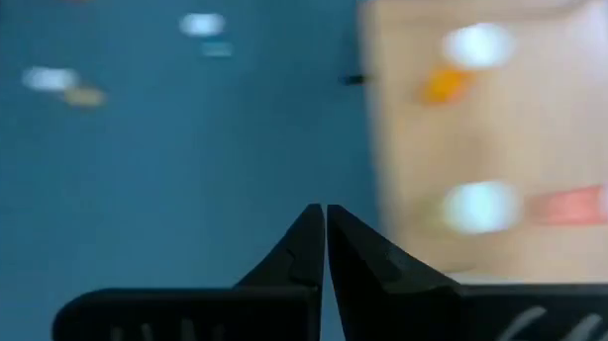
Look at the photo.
Q: What depth would a depth sensor at the camera report for the spot at column 534, row 272? In centimeters, please. Format: JSON
A: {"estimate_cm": 21.3}
Q: how far away is the spot at column 357, row 213 from the spot at column 572, row 42
In centimeters, please. Format: JSON
A: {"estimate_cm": 24.1}
Q: please estimate depth for the spot at column 577, row 61
In centimeters, please. Format: JSON
A: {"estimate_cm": 23.9}
Q: Checking: how far is the spot at column 534, row 272 from the spot at column 565, row 138? In centimeters, please. Format: JSON
A: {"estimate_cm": 9.7}
Q: Can you tell how much farther the camera is from the spot at column 357, row 213 than from the spot at column 565, row 138? In centimeters, please. Format: JSON
A: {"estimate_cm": 14.4}
Q: Could you check if the spot at column 572, row 42 is closer to the camera than 56 cm? Format: JSON
A: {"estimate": true}
Q: How far does the spot at column 536, row 164 lie from the point of view of this shot? In centimeters, please. Format: JSON
A: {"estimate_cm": 22.6}
